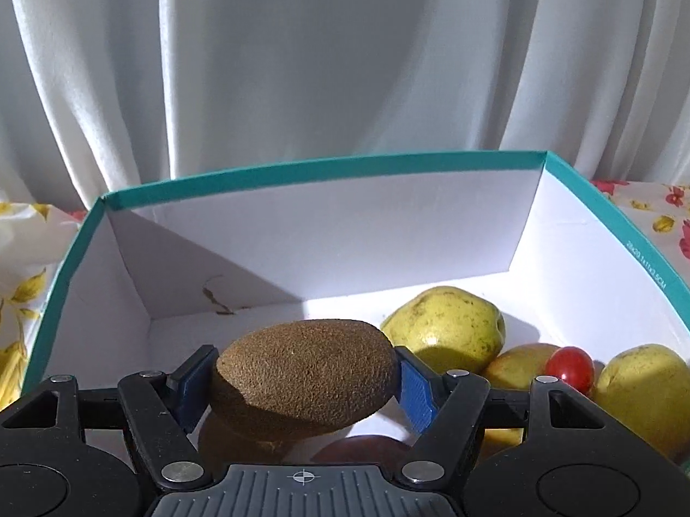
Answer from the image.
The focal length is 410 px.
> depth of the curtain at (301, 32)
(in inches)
11.7 inches, roughly.
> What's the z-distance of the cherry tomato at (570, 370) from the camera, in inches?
Maybe 5.8 inches.
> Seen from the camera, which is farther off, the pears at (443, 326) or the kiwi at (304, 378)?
The pears is the more distant one.
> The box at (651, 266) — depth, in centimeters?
Estimated at 15.4 centimeters.
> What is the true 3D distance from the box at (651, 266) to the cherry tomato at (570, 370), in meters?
Roughly 0.077 meters.
